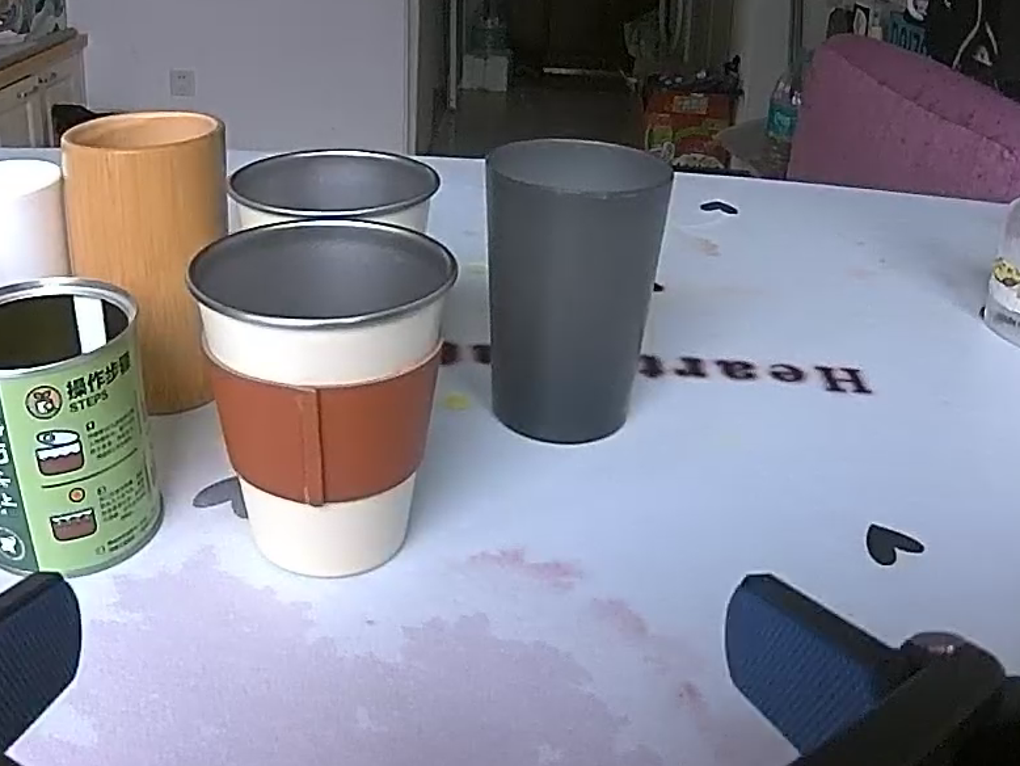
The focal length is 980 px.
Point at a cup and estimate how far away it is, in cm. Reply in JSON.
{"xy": [321, 424], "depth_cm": 28.6}
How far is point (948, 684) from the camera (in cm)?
7.9
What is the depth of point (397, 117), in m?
2.985
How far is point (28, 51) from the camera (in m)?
2.620
